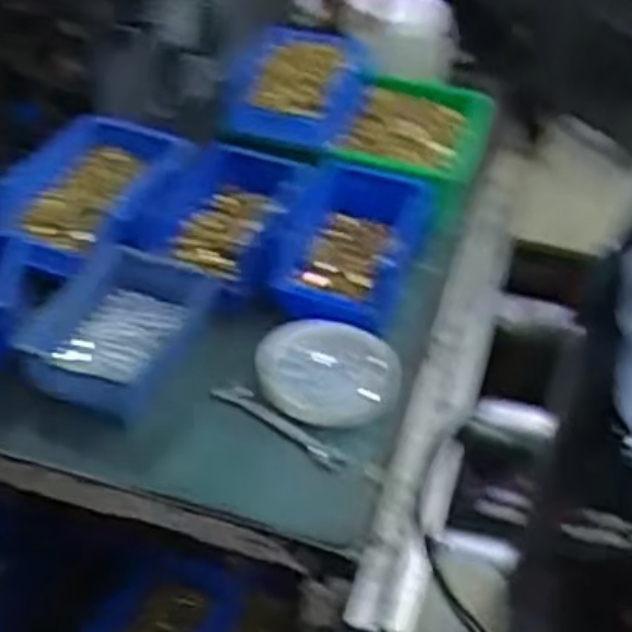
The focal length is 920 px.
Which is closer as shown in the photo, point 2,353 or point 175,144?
point 2,353

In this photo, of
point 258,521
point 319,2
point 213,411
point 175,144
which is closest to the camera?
point 258,521

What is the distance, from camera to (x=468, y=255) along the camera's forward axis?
103.4cm

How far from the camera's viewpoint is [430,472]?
27.32 inches

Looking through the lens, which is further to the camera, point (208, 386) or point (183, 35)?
point (183, 35)

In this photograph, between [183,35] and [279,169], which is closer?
[279,169]

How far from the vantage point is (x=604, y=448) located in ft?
1.638

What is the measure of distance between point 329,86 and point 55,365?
0.446 metres

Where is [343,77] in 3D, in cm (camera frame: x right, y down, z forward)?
(2.8, -24.7, 97.1)

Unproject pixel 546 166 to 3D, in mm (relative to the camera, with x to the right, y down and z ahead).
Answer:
(275, -177, 1102)

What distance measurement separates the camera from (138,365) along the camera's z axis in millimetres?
757

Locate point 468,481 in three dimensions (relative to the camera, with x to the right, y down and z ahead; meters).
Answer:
(0.168, 0.183, 1.003)

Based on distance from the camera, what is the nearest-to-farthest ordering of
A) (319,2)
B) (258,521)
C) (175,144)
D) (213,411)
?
1. (258,521)
2. (213,411)
3. (175,144)
4. (319,2)

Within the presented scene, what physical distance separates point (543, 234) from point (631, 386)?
66.3 cm

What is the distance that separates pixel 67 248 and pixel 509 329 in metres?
0.406

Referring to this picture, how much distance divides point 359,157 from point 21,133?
0.350m

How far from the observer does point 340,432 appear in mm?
732

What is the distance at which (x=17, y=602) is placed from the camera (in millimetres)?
999

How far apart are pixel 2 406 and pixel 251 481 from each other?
204 mm

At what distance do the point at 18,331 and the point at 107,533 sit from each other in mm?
399

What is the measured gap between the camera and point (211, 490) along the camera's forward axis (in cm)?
66.6

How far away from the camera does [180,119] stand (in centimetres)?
104.4

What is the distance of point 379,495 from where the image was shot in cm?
68.2
